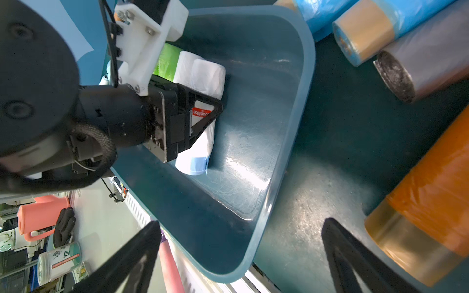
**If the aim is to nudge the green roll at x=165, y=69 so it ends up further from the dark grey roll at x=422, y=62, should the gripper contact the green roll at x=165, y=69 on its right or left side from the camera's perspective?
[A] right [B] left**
[A]

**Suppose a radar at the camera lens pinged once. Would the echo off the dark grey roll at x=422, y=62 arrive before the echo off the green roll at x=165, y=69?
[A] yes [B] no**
[A]

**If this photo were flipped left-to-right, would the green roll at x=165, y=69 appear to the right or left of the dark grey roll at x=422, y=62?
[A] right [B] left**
[A]

